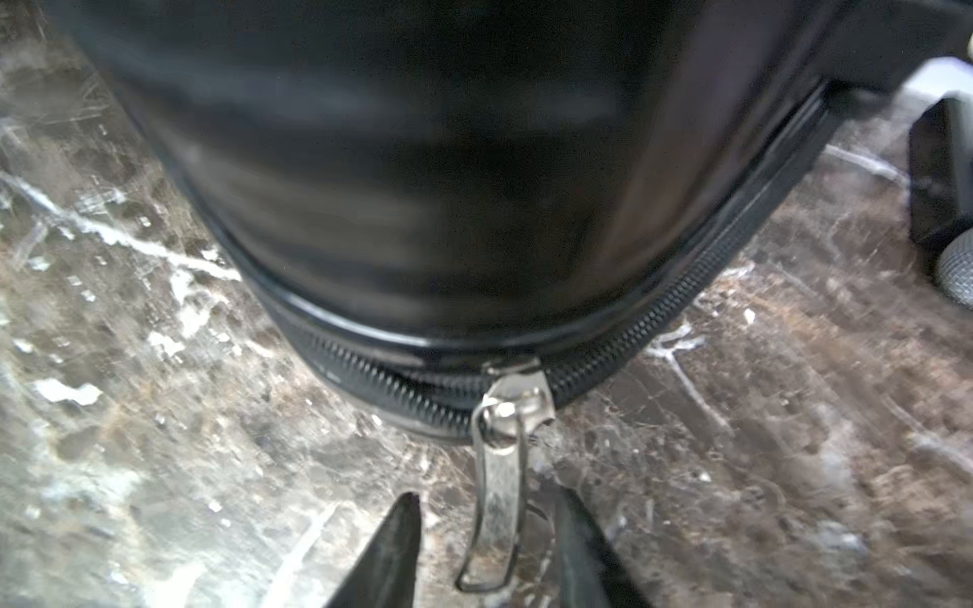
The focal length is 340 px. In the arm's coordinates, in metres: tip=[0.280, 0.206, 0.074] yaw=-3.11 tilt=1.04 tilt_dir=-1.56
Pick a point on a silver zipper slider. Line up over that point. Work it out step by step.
Silver zipper slider: at (484, 566)
Spot straight below the gripper: (478, 518)
Gap right in the image ≈ 0.003 m
Gap up in the image ≈ -0.015 m
Image right, in the arm's axes = (cos(yaw), sin(yaw)) = (cos(-3.11), sin(-3.11)) = (-1.000, -0.032)
Image up, in the arm's axes = (-sin(yaw), cos(yaw)) = (0.032, -1.000)
Move = gap right * image right + gap up * image up = 0.003 * (-1.000, -0.032) + (-0.015) * (0.032, -1.000) = (-0.003, 0.015) m
New position = tip + move = (0.280, 0.206) + (-0.003, 0.015) = (0.277, 0.221) m
Distance to move = sqrt((-0.003)^2 + 0.015^2) = 0.015 m
Lined up before moving (within 0.02 m)? 0.015 < 0.02, so yes
